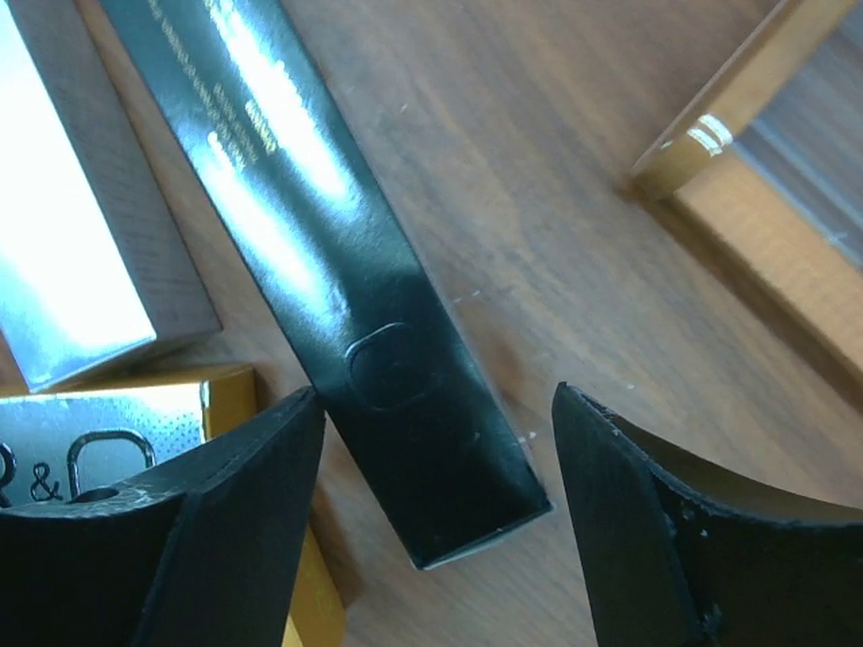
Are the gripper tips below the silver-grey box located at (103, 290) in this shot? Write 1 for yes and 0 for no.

1

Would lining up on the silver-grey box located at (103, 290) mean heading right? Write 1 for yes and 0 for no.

0

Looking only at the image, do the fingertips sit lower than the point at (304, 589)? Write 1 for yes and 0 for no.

0

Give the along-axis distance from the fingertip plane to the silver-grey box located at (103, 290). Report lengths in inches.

0.5 inches

